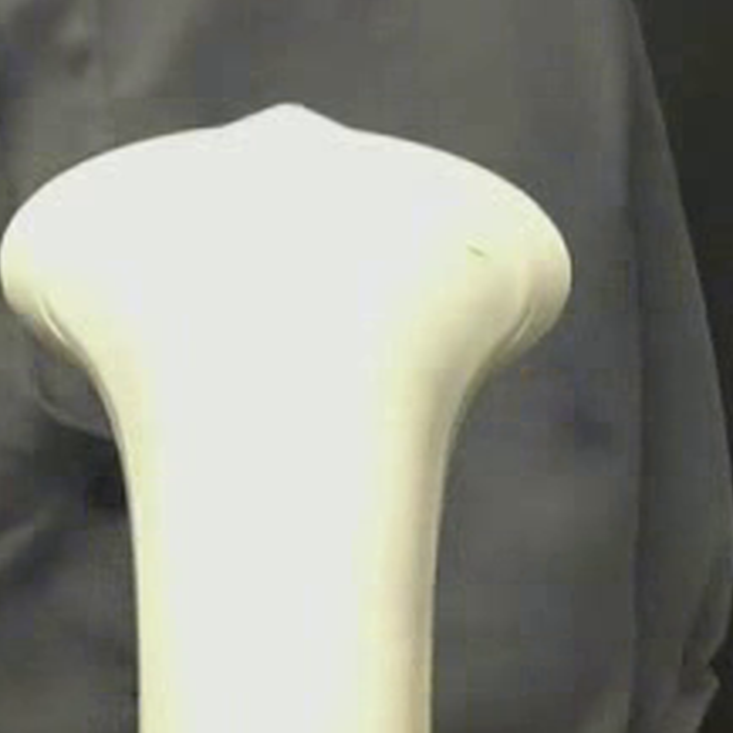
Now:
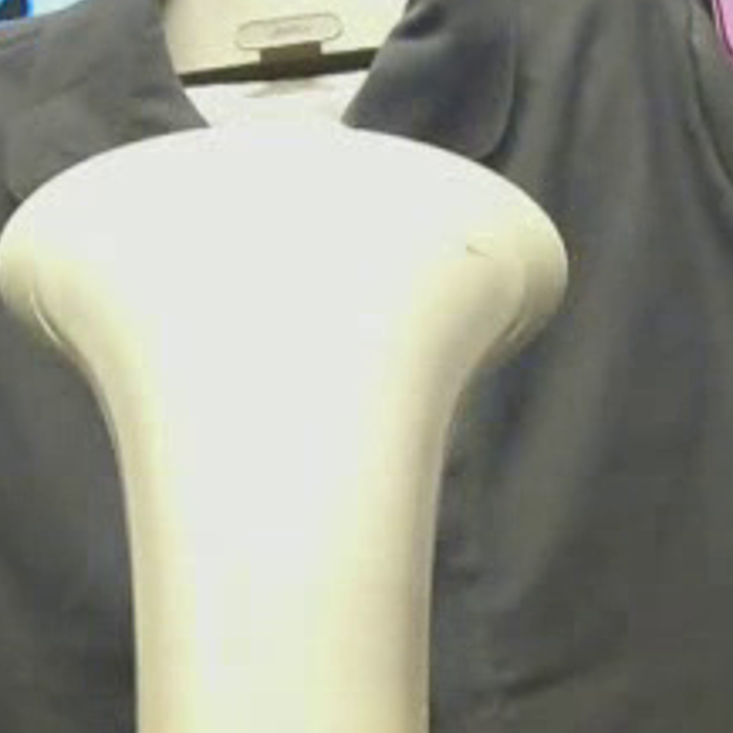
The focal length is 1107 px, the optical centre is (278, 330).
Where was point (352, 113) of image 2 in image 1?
out of view
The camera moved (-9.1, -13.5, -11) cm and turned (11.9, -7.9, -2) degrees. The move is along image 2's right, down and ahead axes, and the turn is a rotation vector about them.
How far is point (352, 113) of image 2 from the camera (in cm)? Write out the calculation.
Same point in image 1: out of view, so can't triangulate
Depth: about 46.8 cm
